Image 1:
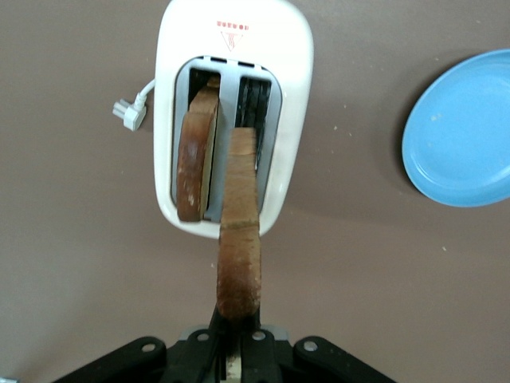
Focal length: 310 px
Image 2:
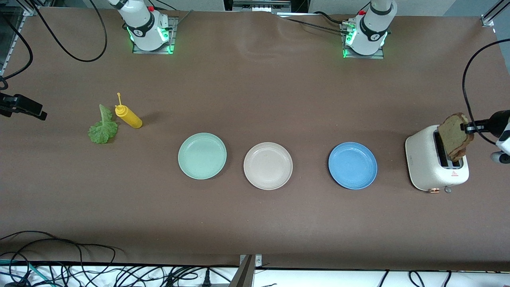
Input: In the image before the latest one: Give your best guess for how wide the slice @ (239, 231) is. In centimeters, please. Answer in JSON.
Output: {"answer_cm": 1.7}
